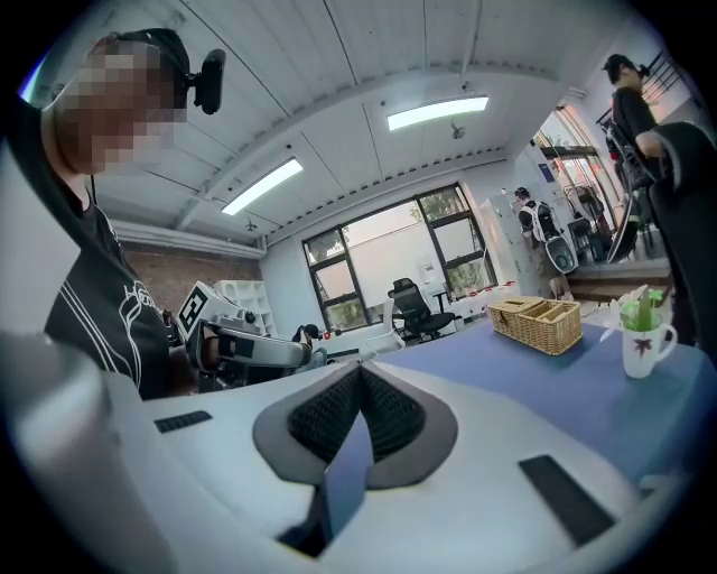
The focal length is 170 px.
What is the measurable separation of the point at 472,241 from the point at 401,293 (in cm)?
192.9

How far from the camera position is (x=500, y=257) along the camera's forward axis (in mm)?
2416

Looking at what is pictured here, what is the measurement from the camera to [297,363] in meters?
0.15

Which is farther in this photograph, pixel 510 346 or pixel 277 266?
pixel 277 266

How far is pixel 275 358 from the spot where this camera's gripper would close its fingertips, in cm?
9.5

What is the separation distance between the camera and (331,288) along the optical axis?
364.1 centimetres

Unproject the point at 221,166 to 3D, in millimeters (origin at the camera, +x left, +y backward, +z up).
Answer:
(1707, -1435, 1391)

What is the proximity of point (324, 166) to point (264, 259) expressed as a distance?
2.63m

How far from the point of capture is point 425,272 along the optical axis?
2.64 metres

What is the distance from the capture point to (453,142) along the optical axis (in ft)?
7.09

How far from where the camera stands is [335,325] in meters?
3.62

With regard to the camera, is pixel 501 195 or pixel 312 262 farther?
pixel 312 262

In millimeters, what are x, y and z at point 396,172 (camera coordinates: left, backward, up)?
(-614, -2775, 2030)

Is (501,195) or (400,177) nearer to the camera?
(501,195)

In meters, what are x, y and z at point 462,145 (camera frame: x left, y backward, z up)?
(-1.750, -2.231, 2.409)

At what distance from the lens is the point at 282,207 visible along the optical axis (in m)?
2.83

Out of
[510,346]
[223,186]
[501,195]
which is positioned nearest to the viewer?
[510,346]

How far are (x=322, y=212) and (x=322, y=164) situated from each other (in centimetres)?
119.9

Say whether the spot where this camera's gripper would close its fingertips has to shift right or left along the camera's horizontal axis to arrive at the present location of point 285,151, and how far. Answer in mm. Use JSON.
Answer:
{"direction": "left", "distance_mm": 957}

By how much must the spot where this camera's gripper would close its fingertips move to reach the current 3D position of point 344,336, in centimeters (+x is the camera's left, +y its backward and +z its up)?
(35.6, -312.8, -104.0)

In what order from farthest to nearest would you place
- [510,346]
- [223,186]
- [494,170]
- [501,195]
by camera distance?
[494,170] → [501,195] → [223,186] → [510,346]

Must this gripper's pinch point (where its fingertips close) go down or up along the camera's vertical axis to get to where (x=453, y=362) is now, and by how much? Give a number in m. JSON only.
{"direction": "down", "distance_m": 0.200}

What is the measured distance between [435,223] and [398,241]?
0.83 m

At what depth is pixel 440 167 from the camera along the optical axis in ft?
8.81

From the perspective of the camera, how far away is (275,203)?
2.62 metres

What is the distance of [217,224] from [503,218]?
15.858 feet

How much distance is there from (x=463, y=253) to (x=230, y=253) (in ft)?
15.04
